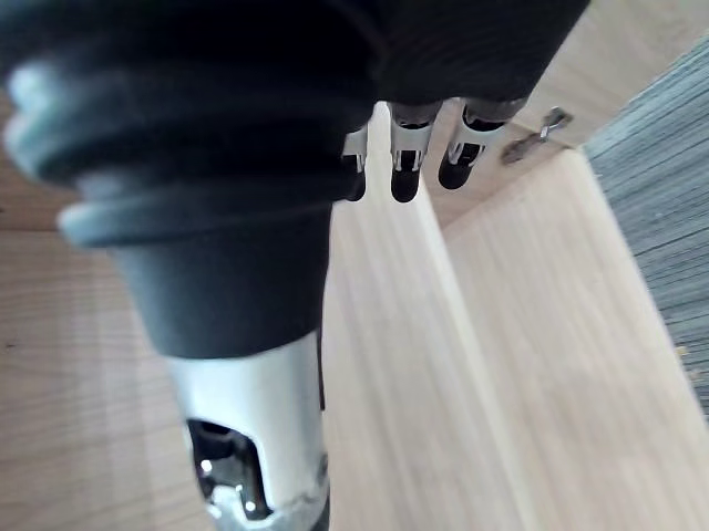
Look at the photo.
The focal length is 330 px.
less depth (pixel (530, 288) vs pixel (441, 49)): Pixel (441, 49)
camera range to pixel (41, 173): 5.1 cm
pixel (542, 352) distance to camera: 52.7 cm
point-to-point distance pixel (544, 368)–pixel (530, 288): 12.9 cm
